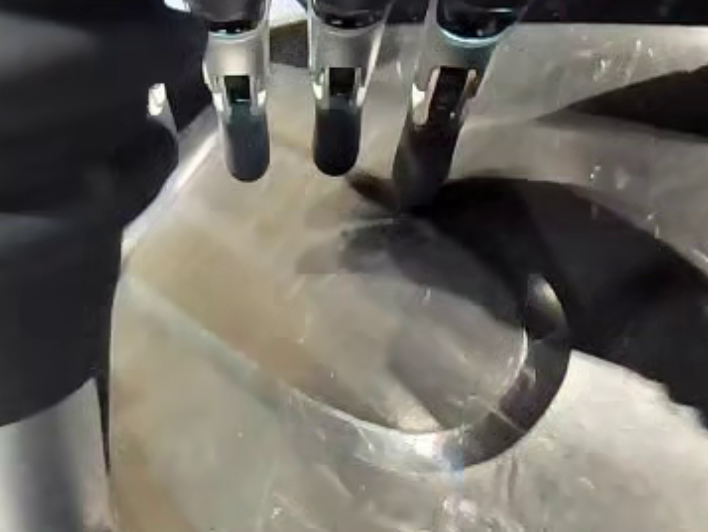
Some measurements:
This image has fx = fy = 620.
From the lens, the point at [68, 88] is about 5.0 cm away.
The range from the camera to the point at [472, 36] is 12.3 cm.
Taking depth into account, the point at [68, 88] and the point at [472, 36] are 9.1 cm apart.
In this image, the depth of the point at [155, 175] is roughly 6.6 cm.
